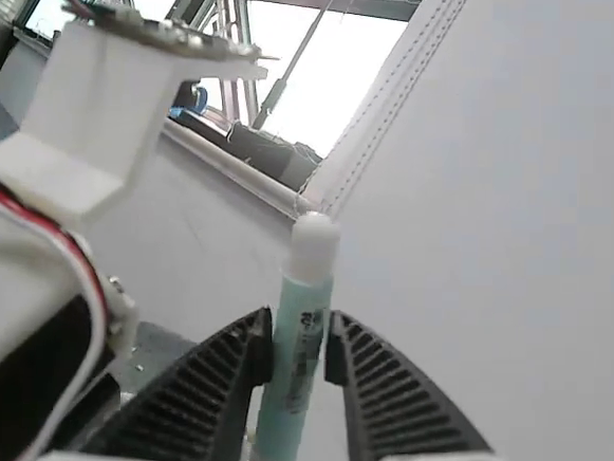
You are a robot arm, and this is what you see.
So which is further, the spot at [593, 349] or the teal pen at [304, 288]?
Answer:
The spot at [593, 349].
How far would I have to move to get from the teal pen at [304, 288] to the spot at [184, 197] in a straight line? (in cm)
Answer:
64.3 cm.
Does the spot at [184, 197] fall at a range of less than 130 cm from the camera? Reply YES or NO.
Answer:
YES.
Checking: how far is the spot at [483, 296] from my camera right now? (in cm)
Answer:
43.9 cm.
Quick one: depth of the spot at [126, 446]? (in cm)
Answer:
7.8 cm.
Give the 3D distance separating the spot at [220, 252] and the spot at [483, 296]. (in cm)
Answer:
35.1 cm.
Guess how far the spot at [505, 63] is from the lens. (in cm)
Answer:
50.3 cm.
